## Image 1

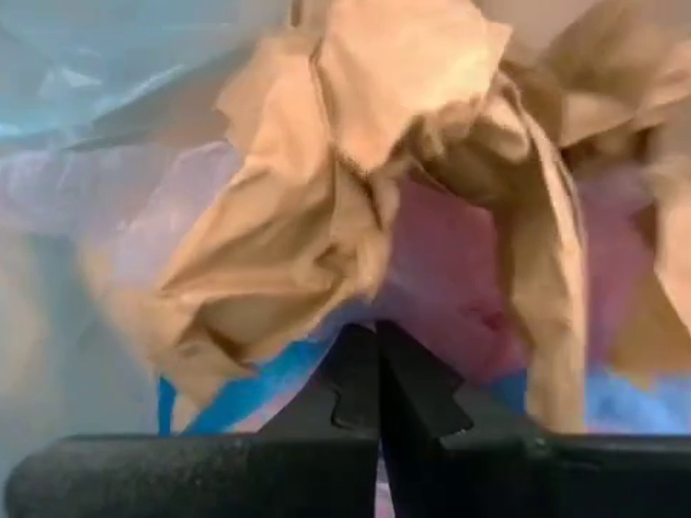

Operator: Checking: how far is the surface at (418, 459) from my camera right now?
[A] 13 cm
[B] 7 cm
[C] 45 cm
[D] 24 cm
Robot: B
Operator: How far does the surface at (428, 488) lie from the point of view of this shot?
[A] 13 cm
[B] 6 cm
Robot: B
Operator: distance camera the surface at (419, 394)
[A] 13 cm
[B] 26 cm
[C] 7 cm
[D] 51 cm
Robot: C
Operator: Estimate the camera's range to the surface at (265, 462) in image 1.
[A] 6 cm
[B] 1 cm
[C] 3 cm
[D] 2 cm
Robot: C
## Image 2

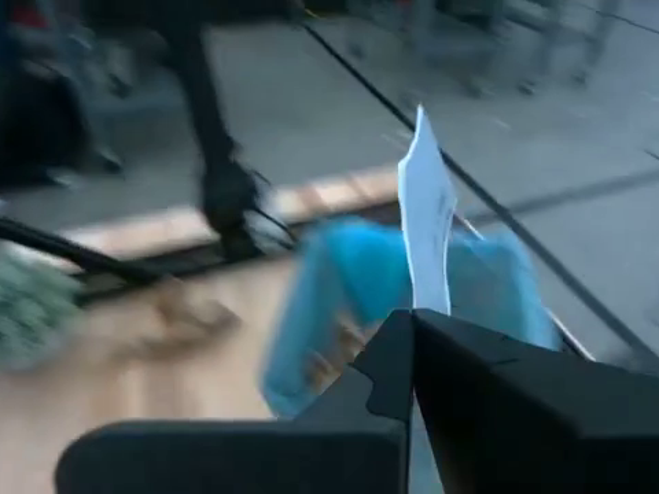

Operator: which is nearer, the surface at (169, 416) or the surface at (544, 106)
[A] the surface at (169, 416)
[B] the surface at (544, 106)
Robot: A
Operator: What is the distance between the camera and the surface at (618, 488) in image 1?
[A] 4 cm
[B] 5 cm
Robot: A
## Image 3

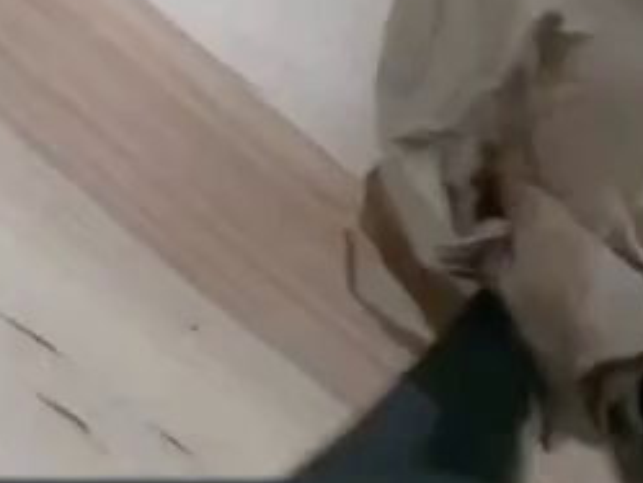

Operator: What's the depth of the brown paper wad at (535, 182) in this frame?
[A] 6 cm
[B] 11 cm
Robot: B
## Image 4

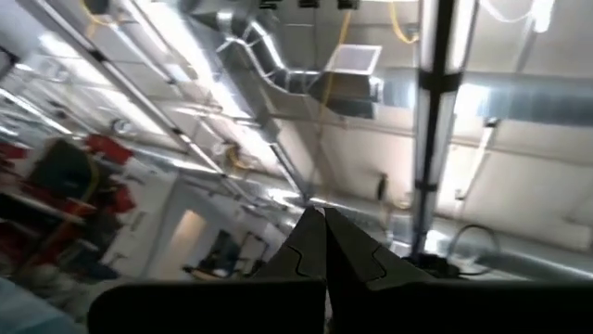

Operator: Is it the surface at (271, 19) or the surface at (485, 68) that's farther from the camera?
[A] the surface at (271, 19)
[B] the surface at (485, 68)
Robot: A
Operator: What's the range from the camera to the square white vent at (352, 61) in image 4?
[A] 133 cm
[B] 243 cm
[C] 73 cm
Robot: B
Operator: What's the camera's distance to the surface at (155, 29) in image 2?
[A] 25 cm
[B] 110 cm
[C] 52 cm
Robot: C
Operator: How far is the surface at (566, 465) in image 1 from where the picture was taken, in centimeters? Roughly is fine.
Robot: 4 cm.
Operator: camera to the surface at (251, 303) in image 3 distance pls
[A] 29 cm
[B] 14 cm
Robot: B
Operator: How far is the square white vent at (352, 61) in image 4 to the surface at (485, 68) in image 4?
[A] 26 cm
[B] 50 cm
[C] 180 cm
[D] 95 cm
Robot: D
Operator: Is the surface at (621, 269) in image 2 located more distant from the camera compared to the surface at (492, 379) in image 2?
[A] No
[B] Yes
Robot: B
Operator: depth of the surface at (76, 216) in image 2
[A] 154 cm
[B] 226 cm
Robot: B
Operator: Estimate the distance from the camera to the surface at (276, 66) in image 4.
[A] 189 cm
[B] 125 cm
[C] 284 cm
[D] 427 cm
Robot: C
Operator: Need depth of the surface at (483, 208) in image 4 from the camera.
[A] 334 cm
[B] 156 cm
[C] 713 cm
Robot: A
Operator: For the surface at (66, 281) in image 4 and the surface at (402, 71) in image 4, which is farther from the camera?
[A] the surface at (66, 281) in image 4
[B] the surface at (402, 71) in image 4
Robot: A
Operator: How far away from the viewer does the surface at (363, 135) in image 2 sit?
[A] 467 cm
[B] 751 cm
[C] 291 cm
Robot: C
